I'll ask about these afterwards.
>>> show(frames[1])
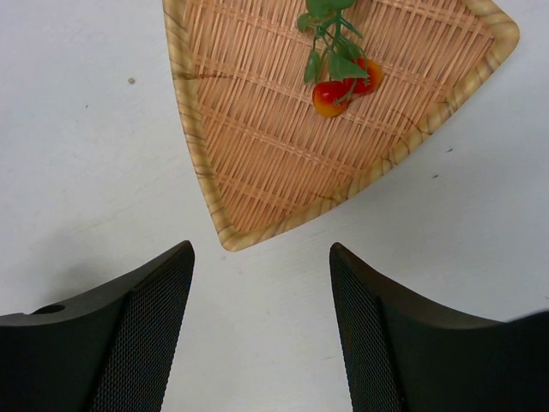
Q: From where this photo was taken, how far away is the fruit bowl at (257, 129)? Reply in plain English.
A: About 26.5 centimeters.
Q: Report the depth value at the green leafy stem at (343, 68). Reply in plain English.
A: It's 21.4 centimeters away.
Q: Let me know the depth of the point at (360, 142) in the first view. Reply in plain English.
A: The point at (360, 142) in the first view sits about 24.8 centimeters away.
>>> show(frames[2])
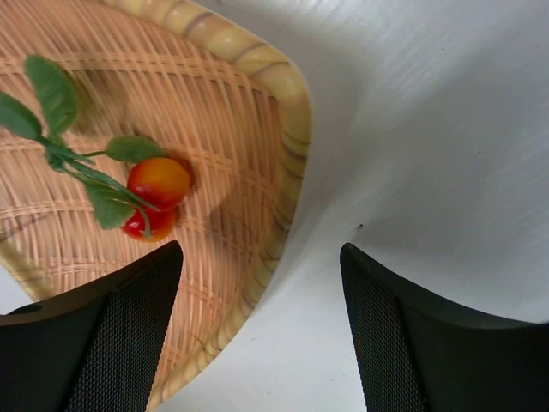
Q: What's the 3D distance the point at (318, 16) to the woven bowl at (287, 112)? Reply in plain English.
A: ~4.5 centimeters
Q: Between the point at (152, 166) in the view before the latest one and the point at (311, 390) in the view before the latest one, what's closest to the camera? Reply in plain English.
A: The point at (152, 166) in the view before the latest one is nearer the lens.
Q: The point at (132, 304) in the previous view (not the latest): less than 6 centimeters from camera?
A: No.
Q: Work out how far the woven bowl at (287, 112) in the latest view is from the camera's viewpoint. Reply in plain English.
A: It's about 8.5 centimeters away.
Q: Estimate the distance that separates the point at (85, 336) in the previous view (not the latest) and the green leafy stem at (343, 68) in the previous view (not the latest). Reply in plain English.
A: Estimated: 20.6 centimeters.
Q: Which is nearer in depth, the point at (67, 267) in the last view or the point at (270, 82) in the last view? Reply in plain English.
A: Looks like the point at (270, 82) in the last view.
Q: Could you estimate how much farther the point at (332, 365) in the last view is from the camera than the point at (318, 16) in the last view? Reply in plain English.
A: Around 10.9 centimeters, I think.
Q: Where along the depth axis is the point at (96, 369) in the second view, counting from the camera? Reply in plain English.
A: Close to 7.8 centimeters.
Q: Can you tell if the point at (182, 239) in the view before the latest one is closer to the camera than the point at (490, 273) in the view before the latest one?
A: No.
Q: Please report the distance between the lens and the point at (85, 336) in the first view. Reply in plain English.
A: Roughly 6.5 centimeters.
